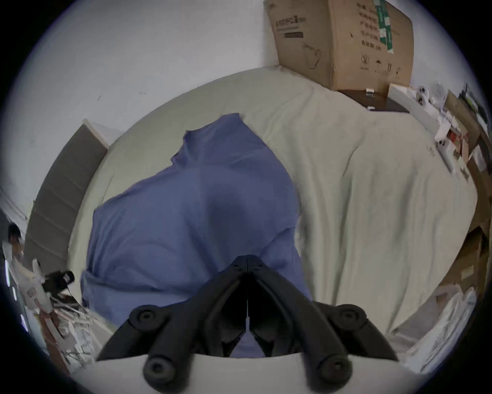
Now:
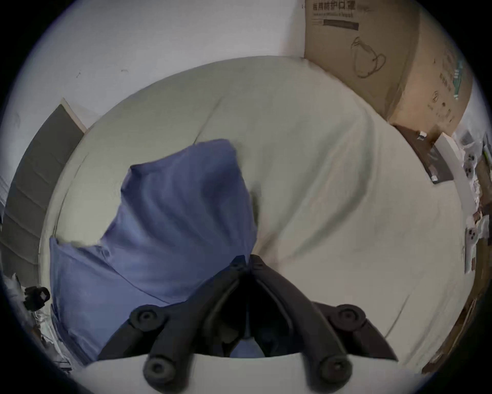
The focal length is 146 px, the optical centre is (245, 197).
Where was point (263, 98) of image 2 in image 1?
[249, 102]
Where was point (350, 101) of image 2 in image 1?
[302, 89]
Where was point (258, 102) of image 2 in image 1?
[247, 104]
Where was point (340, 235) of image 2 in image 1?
[289, 137]
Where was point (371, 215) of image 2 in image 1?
[306, 130]
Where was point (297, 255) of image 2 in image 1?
[271, 146]
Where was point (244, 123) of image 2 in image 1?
[242, 115]
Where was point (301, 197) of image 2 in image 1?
[270, 131]
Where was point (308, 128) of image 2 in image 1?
[273, 109]
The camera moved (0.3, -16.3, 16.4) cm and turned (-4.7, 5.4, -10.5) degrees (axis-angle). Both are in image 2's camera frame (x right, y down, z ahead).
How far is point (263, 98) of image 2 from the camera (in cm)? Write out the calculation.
Same point in image 1: (249, 102)
Lens distortion: too large to triangulate
Depth by eye ≈ 22.8 cm
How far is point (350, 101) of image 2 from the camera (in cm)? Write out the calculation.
Same point in image 1: (302, 89)
Lens distortion: too large to triangulate
Depth by eye ≈ 21.9 cm
